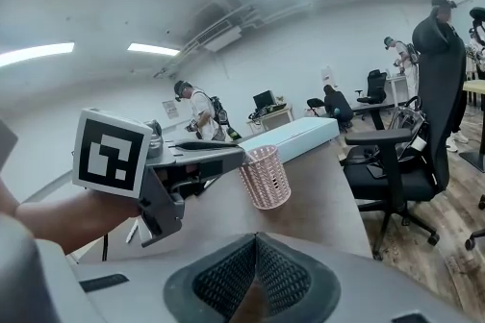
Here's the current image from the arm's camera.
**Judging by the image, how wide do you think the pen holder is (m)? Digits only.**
0.073

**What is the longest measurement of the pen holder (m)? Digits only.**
0.126

